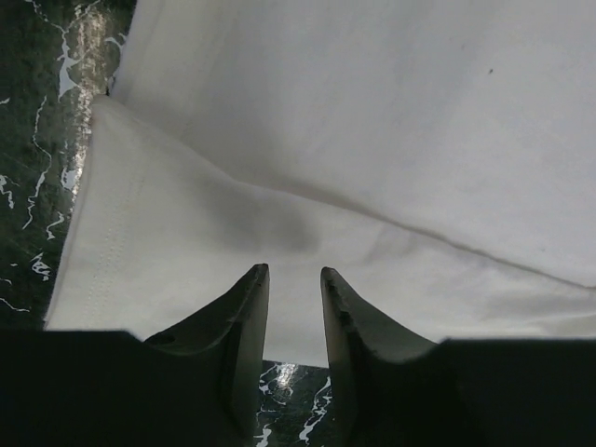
<question>At what distance from the camera does point <46, 21> appear?</question>
<answer>10.7 cm.</answer>
<question>Between point <510, 159> and point <326, 280>, which is nearer the lens?</question>
<answer>Point <326, 280>.</answer>
<question>I want to know how far point <433, 70> is from the camera.</question>
<answer>14.7 cm.</answer>
<question>So how far away from us is point <308, 119> in this picture?</question>
<answer>14.5 cm.</answer>
